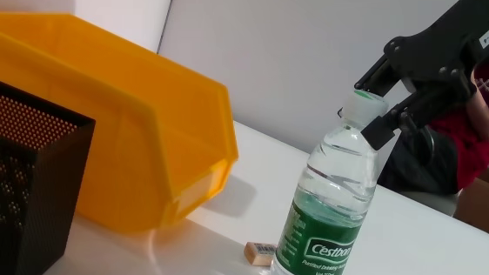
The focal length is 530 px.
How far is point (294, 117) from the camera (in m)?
0.83
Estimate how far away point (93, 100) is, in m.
0.39
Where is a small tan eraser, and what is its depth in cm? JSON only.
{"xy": [260, 253], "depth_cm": 46.7}
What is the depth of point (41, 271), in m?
0.36
